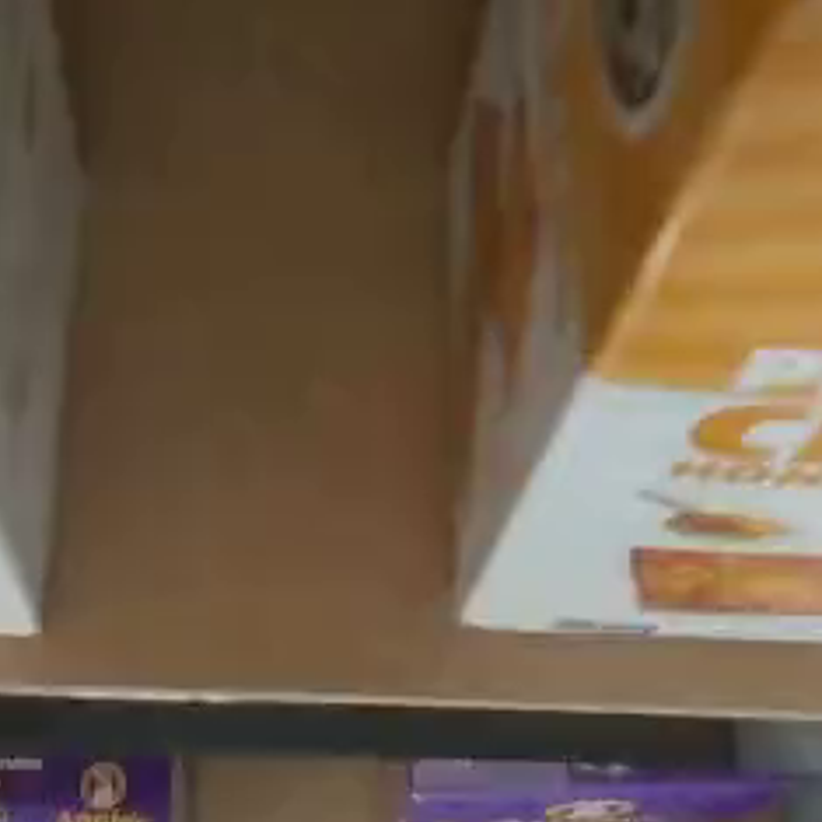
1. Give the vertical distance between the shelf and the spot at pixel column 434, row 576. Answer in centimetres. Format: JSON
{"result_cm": 0.0}
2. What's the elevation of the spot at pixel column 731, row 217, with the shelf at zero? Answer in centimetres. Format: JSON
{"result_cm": 17.7}
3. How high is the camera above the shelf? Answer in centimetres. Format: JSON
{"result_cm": 32.1}
